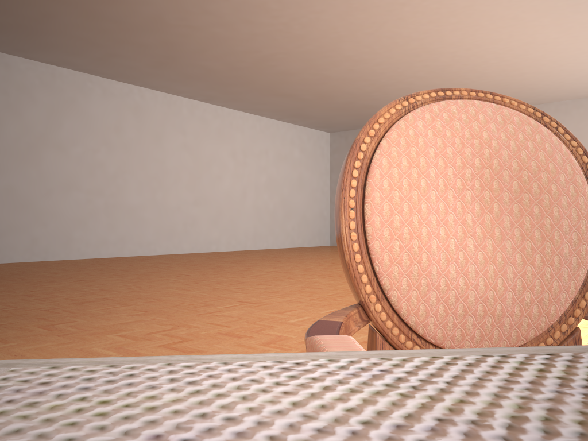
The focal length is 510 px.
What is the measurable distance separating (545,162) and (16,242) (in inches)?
426

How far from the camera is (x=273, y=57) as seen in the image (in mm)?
9943

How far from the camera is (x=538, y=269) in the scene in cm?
68

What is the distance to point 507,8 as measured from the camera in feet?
25.3

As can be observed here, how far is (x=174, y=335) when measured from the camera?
3.35 meters

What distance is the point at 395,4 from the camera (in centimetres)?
754

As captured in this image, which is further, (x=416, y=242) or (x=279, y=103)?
(x=279, y=103)

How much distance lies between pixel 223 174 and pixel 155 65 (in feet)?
13.9

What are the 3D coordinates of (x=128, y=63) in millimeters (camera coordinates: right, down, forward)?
(-3352, -3304, 10304)

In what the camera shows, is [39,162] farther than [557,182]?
Yes

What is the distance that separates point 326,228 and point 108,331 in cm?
1467

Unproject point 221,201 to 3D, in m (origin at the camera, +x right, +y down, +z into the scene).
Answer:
(-2.00, -0.69, 14.04)

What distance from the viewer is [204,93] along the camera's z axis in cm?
1269

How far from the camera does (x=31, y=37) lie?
29.2 feet

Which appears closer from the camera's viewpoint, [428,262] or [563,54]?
[428,262]

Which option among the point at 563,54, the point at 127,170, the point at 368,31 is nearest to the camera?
the point at 368,31

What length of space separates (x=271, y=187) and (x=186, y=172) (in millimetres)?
3297

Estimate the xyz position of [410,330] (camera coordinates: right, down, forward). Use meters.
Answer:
(0.15, 0.14, 0.68)

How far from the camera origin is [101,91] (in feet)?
37.0

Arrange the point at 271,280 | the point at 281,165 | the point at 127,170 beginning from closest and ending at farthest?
the point at 271,280, the point at 127,170, the point at 281,165

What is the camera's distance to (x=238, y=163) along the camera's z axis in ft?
47.7

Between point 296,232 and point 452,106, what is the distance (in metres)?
15.9

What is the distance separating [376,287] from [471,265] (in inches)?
5.1
